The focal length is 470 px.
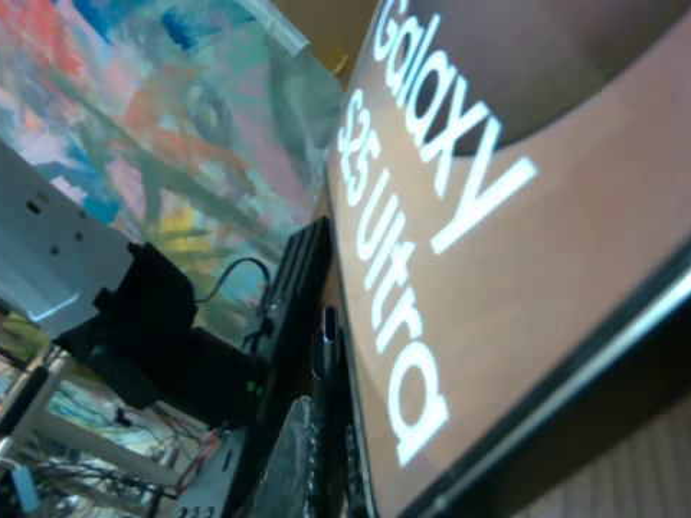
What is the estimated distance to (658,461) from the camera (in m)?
0.175

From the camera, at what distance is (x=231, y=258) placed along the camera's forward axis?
1232mm

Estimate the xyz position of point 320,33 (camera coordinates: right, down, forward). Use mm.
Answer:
(-40, -354, 729)

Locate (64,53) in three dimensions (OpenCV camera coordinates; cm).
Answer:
(-53.4, -38.9, 84.9)

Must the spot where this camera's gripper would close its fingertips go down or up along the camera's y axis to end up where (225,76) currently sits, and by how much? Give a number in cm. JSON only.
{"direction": "up", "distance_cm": 35.9}

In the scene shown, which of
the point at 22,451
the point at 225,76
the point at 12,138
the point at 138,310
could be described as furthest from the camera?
the point at 22,451

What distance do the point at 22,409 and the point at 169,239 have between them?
0.588 meters

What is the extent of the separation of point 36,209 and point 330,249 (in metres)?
0.271

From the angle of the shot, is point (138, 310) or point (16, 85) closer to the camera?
point (138, 310)

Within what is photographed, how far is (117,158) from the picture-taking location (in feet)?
3.400

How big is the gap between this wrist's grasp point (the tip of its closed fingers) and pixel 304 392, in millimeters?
272

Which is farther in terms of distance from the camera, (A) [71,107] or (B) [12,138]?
(B) [12,138]

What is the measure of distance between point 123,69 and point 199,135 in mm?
181

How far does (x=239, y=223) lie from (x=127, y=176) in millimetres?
284

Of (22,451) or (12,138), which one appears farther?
(22,451)

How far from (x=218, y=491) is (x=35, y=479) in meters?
1.137

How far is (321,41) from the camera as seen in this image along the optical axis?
0.738 m

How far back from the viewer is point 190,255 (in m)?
1.265

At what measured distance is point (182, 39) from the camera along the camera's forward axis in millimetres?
782

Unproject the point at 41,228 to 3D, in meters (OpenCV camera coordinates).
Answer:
(-0.175, -0.018, 0.258)

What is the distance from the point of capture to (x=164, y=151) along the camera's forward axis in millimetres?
987

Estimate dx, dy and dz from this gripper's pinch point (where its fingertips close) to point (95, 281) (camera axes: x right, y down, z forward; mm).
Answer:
(-150, -21, 187)

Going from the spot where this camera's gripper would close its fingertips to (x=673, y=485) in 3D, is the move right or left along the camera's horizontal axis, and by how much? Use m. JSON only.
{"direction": "right", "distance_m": 0.119}

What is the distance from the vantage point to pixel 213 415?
0.343 m

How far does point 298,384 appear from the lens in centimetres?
36.8

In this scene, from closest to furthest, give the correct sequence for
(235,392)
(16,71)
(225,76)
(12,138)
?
(235,392)
(225,76)
(16,71)
(12,138)

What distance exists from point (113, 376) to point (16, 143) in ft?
3.412
